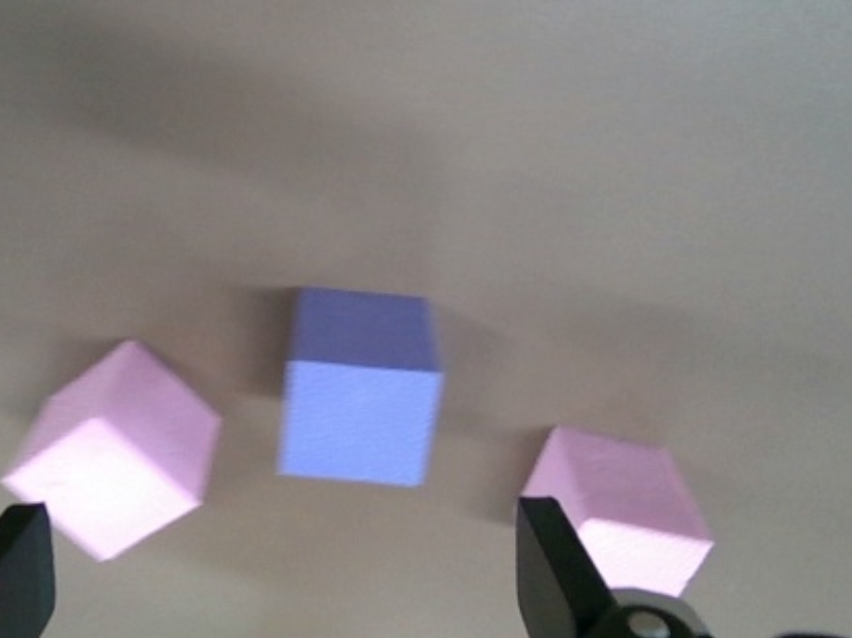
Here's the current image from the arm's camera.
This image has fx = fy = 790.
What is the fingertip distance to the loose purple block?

0.159 m

